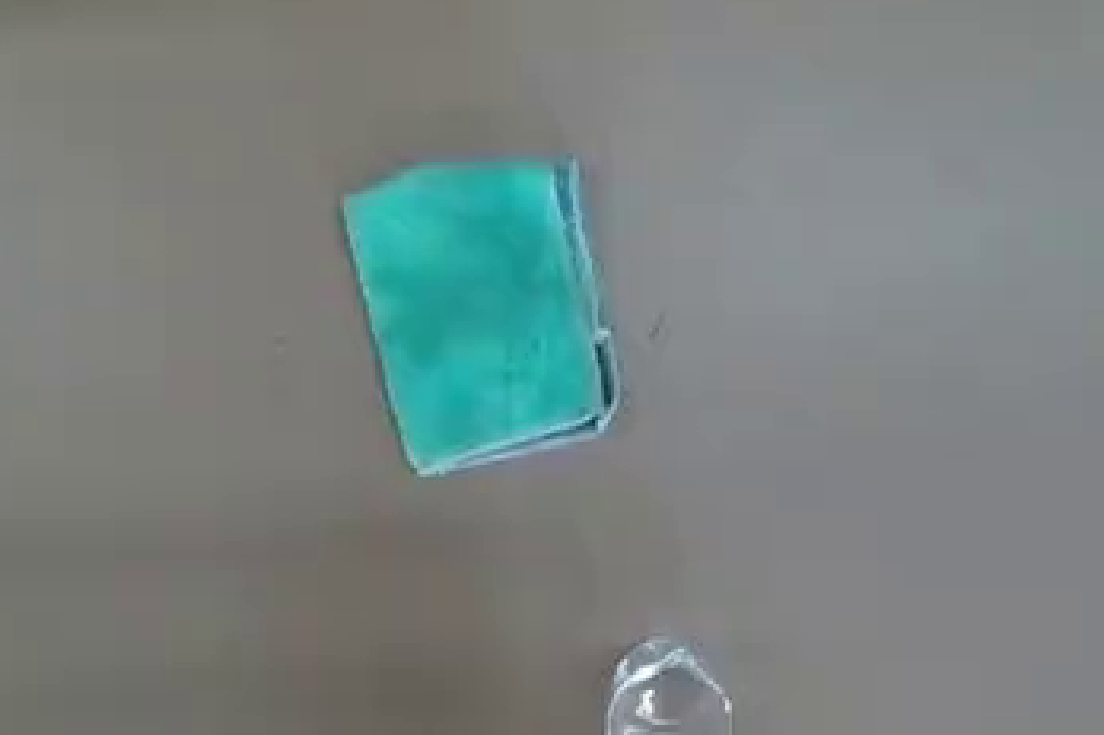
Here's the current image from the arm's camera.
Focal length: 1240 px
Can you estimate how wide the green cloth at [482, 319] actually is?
I'd say 11.7cm.
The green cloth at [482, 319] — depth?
Around 62.3cm.
